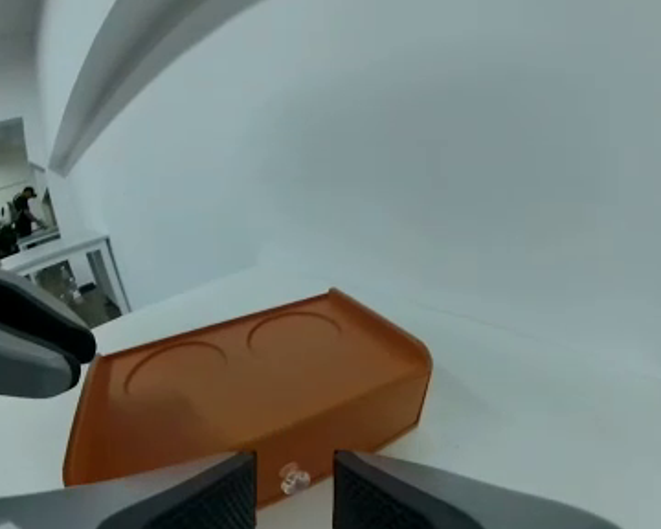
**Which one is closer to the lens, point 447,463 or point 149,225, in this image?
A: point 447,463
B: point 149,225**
A

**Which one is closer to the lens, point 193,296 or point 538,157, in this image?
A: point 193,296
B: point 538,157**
B

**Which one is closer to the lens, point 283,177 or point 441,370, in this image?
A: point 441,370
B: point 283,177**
A

